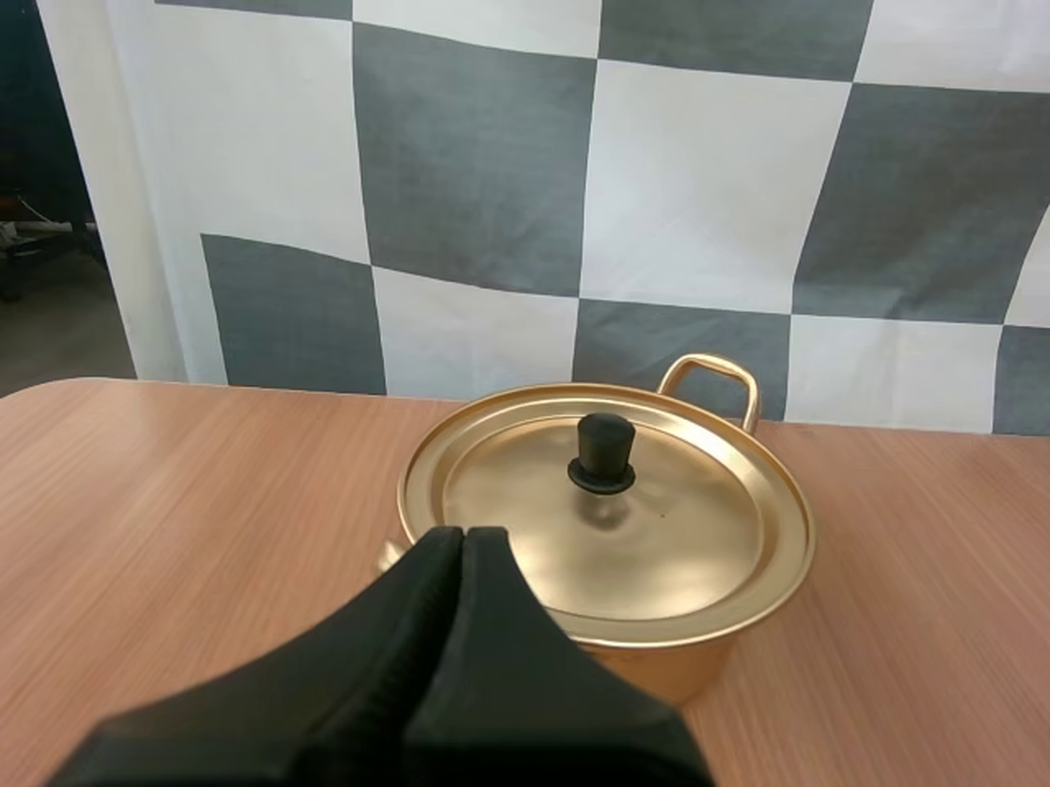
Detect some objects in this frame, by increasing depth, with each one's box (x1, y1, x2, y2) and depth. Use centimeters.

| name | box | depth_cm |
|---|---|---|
| gold pot lid | [399, 354, 815, 648] | 24.9 |
| checkered curtain | [149, 0, 1050, 434] | 42.3 |

